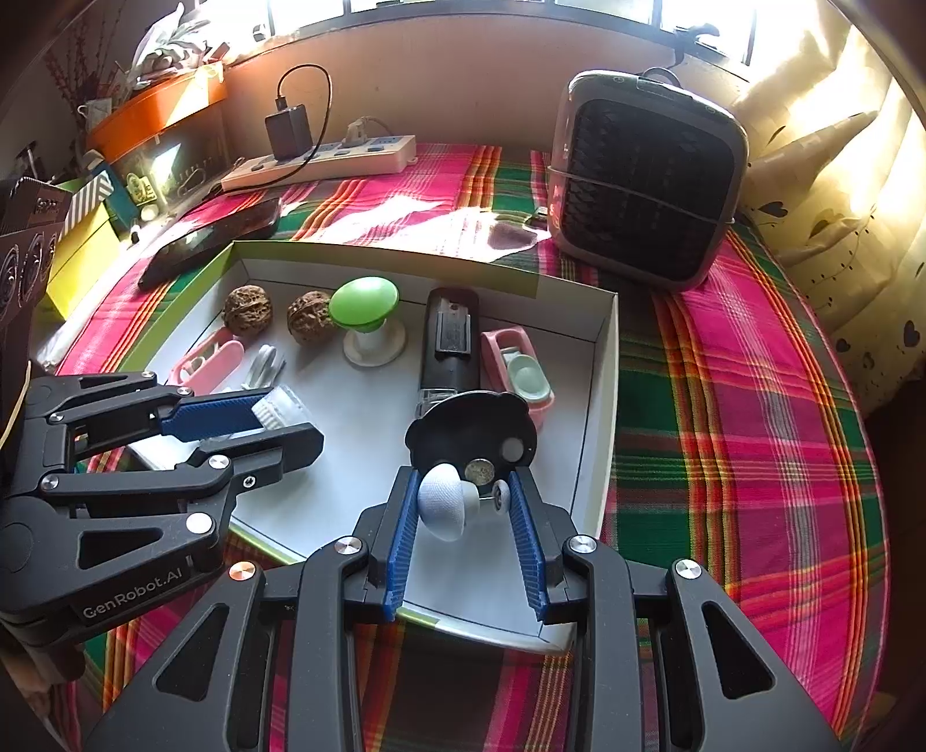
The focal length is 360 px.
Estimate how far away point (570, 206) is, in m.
0.19
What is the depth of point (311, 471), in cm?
14.0
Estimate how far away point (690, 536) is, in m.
0.12
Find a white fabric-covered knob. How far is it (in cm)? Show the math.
Pixel: (443, 501)
Edges: (421, 481), (466, 521)
Apparent size = sqrt((466 - 421)**2 + (521 - 481)**2) = 60 px
Real size ~ 1.8 cm
Distance from the camera = focal length * real size / apparent size = 360 * 1.8 / 60 = 10.8 cm
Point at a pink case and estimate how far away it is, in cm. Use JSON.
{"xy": [517, 365], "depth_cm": 14.2}
